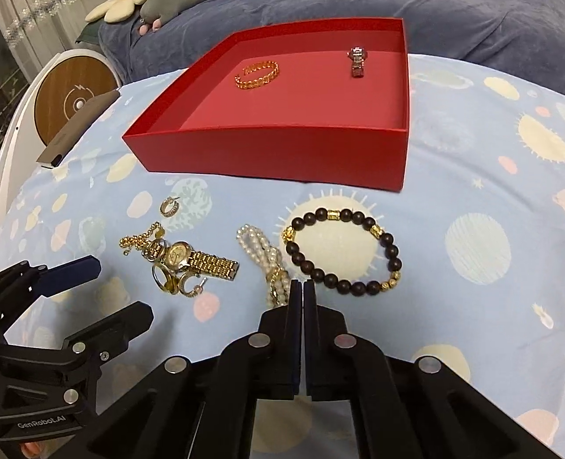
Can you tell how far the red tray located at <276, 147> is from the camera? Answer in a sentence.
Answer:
The red tray located at <276, 147> has a depth from the camera of 6.6 inches.
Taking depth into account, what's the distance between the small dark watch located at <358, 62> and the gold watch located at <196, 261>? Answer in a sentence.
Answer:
Taking depth into account, the small dark watch located at <358, 62> and the gold watch located at <196, 261> are 10.6 inches apart.
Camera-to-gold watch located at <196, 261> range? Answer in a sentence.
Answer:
The distance from the camera to the gold watch located at <196, 261> comes out to 6.9 inches.
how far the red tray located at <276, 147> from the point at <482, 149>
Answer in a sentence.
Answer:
The distance of the red tray located at <276, 147> from the point at <482, 149> is about 6.4 inches.
